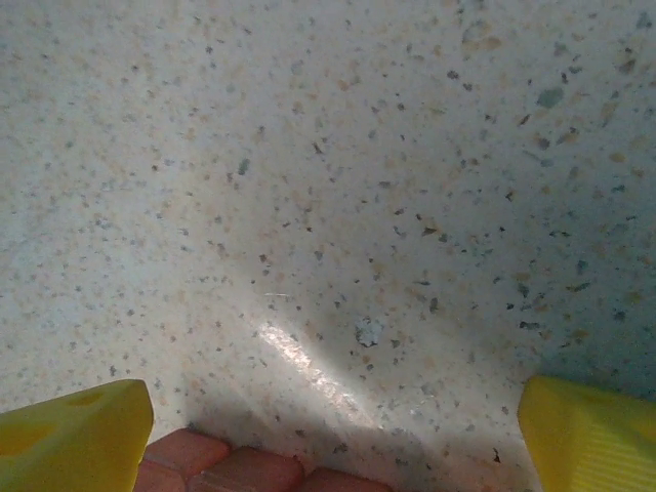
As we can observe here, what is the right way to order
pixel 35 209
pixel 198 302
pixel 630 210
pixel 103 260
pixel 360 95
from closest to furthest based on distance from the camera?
pixel 630 210 < pixel 360 95 < pixel 198 302 < pixel 103 260 < pixel 35 209

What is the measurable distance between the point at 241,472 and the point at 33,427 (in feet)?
0.207

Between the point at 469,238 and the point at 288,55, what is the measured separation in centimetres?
7.4

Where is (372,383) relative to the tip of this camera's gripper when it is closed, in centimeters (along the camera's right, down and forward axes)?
(1.1, 0.3, 1.8)

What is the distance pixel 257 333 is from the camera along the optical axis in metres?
0.129

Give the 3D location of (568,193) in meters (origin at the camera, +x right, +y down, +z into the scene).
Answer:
(0.052, -0.012, 0.087)

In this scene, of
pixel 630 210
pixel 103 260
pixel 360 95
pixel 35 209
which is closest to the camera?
pixel 630 210

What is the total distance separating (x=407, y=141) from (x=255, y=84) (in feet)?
0.174

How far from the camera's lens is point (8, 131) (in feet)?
0.625

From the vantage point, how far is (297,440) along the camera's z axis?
0.124 metres

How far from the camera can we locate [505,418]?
9.6 cm

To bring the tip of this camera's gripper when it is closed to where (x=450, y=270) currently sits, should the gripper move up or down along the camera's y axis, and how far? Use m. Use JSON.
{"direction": "up", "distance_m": 0.030}

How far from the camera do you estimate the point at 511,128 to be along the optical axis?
91 millimetres

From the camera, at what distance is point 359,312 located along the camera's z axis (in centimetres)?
11.2

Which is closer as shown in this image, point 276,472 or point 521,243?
point 521,243

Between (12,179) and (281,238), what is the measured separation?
15.7 cm

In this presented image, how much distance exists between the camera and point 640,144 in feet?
0.265

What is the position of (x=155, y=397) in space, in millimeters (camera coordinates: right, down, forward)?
(-67, 57, 153)

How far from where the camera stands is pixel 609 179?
0.084 metres

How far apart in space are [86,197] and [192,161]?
2.43 inches

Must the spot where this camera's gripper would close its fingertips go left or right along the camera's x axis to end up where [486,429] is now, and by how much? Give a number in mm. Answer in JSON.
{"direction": "right", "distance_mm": 37}

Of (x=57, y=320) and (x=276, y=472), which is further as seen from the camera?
(x=57, y=320)

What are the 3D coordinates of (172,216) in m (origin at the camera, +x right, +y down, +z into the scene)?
(-0.056, -0.012, 0.143)

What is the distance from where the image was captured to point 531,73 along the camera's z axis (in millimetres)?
89

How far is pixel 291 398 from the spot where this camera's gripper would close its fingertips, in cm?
3.5

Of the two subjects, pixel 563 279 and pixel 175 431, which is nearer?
pixel 563 279

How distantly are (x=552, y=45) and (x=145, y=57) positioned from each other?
0.132 m
